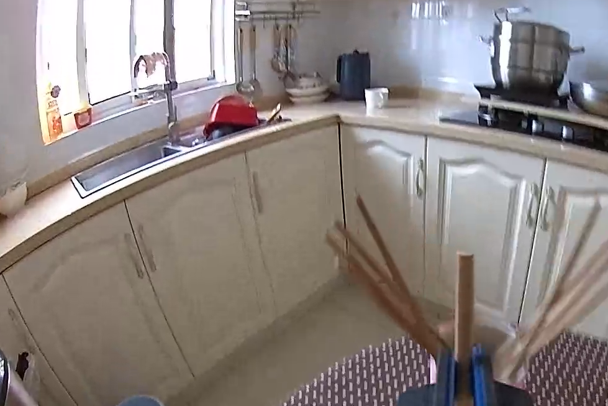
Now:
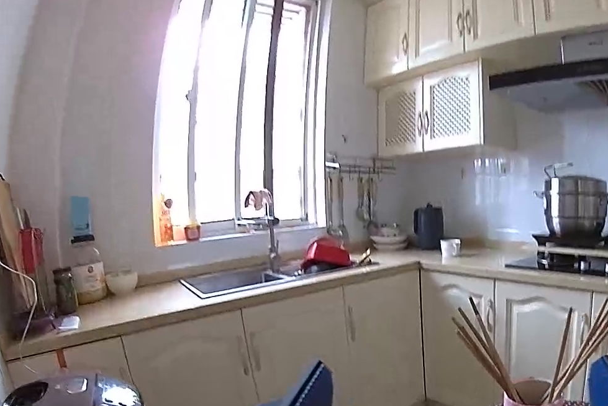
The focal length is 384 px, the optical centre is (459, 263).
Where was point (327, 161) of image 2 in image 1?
[238, 10]
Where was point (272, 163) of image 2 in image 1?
[173, 21]
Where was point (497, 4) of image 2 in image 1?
out of view
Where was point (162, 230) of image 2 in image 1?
[50, 125]
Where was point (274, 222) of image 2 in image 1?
[172, 87]
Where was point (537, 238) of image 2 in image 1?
[480, 89]
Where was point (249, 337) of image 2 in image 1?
[137, 232]
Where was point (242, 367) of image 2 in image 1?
[135, 269]
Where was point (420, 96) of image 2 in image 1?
out of view
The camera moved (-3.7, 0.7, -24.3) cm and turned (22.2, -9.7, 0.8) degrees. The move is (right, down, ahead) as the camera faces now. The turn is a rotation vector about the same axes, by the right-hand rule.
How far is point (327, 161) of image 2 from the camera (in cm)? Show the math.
Same point in image 1: (238, 10)
Lens distortion: too large to triangulate
Depth by eye ≈ 193.6 cm
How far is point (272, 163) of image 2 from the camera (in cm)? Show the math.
Same point in image 1: (173, 21)
Lens distortion: too large to triangulate
Depth by eye ≈ 175.1 cm
